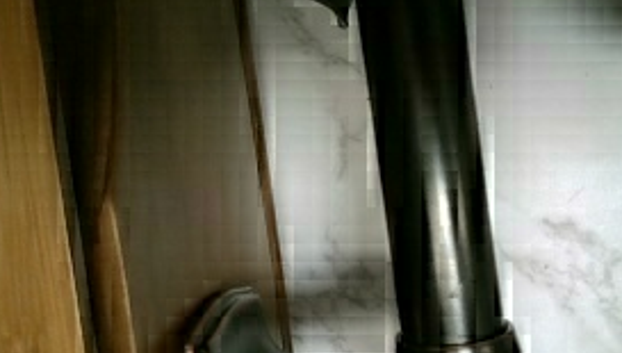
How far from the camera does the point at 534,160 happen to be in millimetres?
211

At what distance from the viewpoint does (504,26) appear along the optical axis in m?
0.21

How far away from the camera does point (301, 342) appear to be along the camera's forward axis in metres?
0.23

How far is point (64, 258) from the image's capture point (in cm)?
10.0

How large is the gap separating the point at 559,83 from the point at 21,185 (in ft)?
0.53

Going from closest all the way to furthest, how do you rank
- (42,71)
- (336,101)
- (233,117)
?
(42,71) → (233,117) → (336,101)

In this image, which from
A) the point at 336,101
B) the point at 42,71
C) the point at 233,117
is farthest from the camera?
the point at 336,101

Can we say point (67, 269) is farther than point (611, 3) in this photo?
No

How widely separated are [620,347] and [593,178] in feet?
0.17

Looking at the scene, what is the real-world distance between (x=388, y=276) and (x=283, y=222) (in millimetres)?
37

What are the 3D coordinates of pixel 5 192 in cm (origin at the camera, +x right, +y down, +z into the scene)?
(-4.1, 0.2, 10.0)

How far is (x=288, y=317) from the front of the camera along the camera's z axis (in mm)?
225

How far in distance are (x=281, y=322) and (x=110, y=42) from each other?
0.12m

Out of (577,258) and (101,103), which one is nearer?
(101,103)

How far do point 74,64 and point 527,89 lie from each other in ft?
0.47

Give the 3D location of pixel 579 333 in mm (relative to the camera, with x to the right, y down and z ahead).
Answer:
(83, 49, 212)

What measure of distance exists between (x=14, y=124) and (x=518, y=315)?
16.4 centimetres

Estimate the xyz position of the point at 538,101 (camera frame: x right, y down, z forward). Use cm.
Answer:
(7.0, -2.3, 21.0)

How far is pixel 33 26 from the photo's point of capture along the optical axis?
98 millimetres

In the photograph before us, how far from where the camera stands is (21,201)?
10.0 cm

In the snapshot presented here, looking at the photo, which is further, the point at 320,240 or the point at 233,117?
the point at 320,240

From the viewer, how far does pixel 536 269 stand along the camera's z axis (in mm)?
213

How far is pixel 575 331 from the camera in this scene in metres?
0.21
